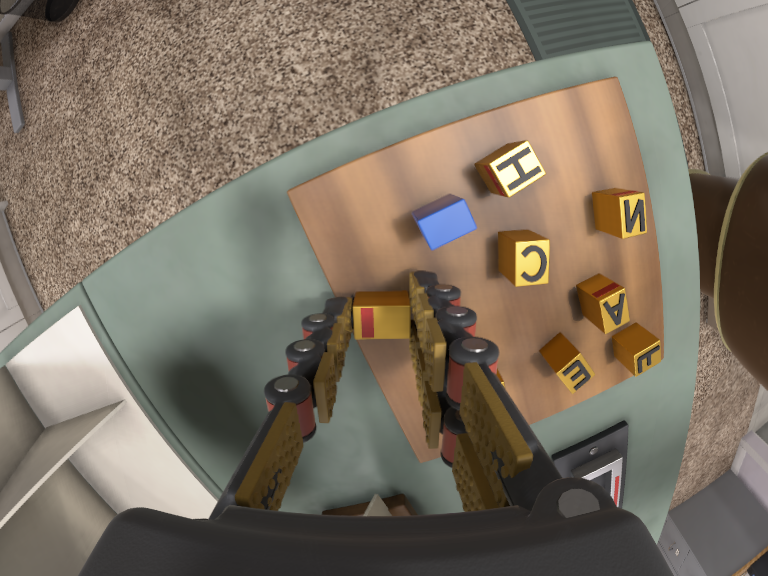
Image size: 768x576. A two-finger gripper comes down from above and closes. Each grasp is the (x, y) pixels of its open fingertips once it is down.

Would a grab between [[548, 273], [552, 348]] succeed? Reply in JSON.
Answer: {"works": false, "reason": "misses"}

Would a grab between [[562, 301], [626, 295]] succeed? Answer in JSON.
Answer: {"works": true}

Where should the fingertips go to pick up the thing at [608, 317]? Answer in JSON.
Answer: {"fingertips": [[593, 260], [597, 333]]}

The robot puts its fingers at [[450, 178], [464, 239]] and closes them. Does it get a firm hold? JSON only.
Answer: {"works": true}

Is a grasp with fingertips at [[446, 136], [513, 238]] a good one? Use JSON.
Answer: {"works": false, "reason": "slips"}

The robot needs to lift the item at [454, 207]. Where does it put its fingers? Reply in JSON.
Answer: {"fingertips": [[421, 181], [453, 248]]}

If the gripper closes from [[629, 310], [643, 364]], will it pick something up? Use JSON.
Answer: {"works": true}

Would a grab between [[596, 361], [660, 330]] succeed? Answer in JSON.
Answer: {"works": true}

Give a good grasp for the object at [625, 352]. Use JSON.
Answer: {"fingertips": [[601, 389], [657, 294]]}

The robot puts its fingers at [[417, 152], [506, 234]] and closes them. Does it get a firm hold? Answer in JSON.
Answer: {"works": false, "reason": "slips"}

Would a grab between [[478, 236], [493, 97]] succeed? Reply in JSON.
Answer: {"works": false, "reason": "blocked"}

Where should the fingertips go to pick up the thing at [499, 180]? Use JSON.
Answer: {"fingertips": [[459, 122], [539, 211]]}

